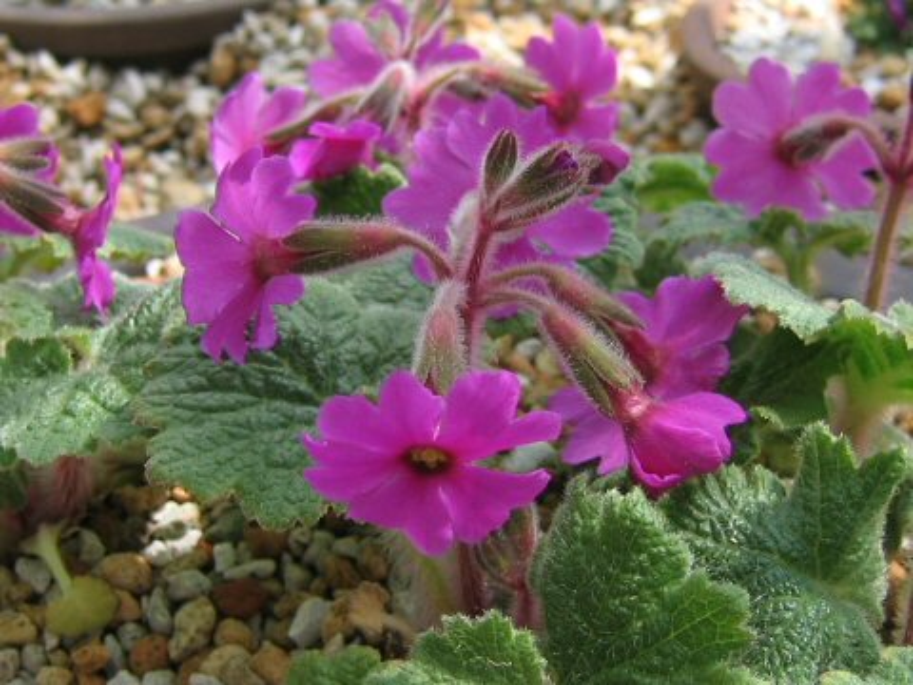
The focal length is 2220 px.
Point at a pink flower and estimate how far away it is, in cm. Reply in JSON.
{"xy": [428, 457], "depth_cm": 21.1}
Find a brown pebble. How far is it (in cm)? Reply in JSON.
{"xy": [240, 598], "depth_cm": 26.5}
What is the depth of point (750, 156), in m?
0.274
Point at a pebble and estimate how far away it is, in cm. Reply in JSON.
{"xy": [193, 628], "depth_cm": 26.2}
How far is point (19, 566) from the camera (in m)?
0.272
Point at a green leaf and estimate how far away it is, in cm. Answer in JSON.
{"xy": [276, 394], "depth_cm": 24.2}
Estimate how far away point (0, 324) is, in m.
0.267
